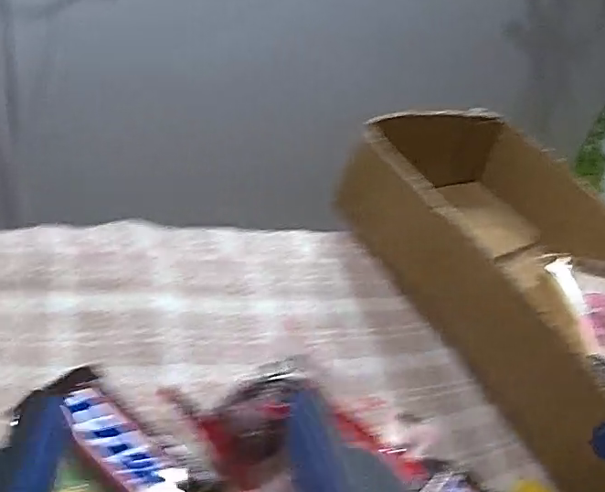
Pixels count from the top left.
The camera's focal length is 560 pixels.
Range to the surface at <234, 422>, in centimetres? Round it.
approximately 19 cm

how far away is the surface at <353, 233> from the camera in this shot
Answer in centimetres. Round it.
approximately 34 cm

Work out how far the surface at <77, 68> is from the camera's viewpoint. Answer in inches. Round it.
approximately 23 in

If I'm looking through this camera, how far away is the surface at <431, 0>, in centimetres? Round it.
approximately 66 cm

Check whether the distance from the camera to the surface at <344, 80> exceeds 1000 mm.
no

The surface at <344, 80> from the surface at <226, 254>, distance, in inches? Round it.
approximately 19 in

